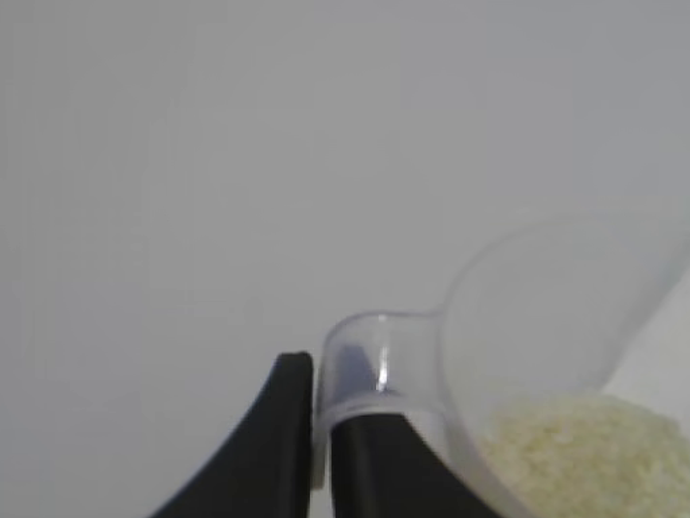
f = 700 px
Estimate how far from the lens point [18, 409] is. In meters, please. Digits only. 0.454
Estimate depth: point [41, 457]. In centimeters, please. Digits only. 45.0
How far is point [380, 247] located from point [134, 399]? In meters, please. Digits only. 0.196
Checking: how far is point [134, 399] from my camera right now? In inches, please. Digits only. 18.1
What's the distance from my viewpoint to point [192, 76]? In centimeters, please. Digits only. 49.7
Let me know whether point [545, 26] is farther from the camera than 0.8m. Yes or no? No.
